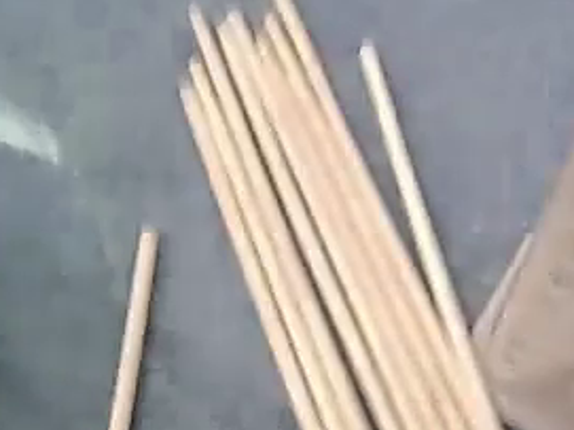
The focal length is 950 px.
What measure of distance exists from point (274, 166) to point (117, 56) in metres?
0.07

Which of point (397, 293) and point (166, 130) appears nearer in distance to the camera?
point (397, 293)

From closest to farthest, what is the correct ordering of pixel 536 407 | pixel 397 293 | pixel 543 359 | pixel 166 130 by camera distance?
pixel 543 359
pixel 536 407
pixel 397 293
pixel 166 130

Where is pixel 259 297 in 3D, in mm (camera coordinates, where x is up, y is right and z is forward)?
(-26, -9, 294)

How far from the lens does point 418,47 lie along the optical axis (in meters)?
0.34

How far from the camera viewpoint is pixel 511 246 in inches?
11.90

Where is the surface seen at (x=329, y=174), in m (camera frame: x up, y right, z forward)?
(0.013, 0.014, 0.313)

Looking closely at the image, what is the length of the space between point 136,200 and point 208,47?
0.199 ft

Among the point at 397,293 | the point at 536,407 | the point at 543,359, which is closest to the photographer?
the point at 543,359

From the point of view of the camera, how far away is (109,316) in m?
0.30

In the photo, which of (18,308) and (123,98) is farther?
(123,98)

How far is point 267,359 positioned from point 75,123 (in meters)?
0.11

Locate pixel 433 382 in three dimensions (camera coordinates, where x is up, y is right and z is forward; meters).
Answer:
(-0.049, 0.043, 0.278)

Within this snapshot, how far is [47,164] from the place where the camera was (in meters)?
0.32

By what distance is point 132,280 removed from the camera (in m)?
0.30

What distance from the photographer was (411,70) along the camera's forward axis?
33.2 centimetres

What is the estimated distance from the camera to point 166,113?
328 millimetres

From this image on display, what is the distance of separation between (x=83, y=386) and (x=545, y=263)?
154mm

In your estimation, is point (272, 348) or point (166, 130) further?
point (166, 130)

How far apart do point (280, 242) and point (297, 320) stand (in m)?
0.03

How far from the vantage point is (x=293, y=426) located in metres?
0.28

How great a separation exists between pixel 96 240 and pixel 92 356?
39mm

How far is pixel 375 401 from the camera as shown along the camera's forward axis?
0.28 m
